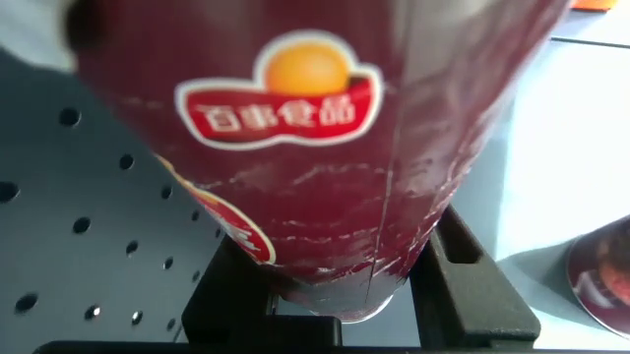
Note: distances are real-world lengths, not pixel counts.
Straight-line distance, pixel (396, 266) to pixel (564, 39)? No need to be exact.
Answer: 14 inches
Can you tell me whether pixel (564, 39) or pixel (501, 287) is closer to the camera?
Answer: pixel (501, 287)
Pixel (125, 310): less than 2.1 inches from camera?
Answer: no
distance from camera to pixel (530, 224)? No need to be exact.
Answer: 9 inches
